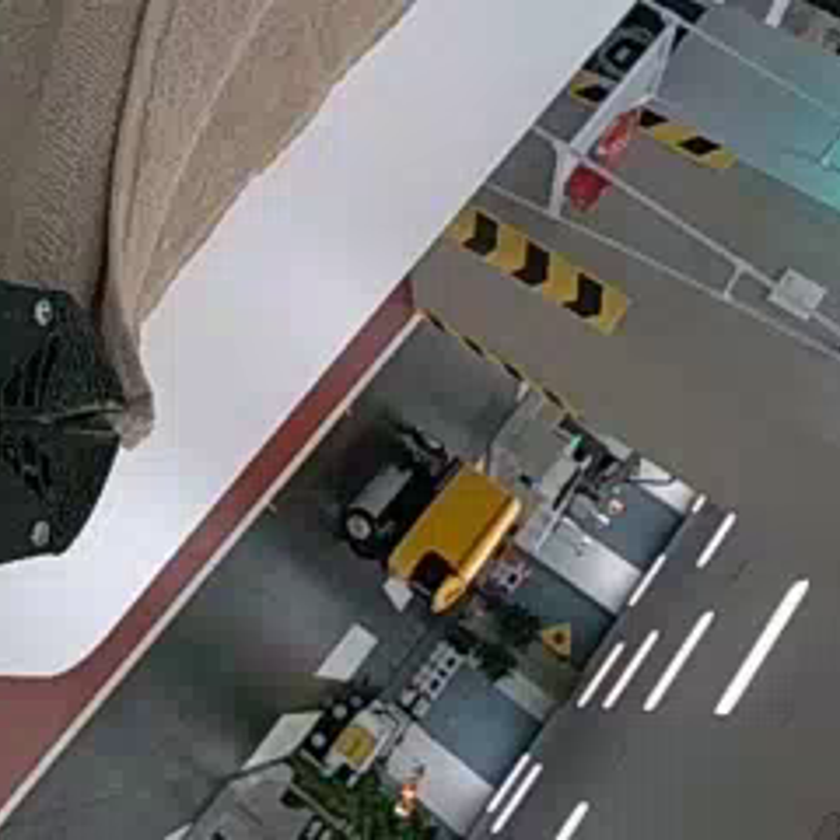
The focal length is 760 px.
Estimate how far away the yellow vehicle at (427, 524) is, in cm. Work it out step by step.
Actual span ≈ 72.4 cm
Edges: (391, 572), (471, 466)
Apparent span = √((471 - 391)² + (572 - 466)²) = 133 px
Depth = focal length × actual span / apparent span = 760 × 72.4 / 133 = 413.7 cm
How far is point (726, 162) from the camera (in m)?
2.336
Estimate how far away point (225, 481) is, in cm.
62.8
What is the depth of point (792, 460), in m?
2.186
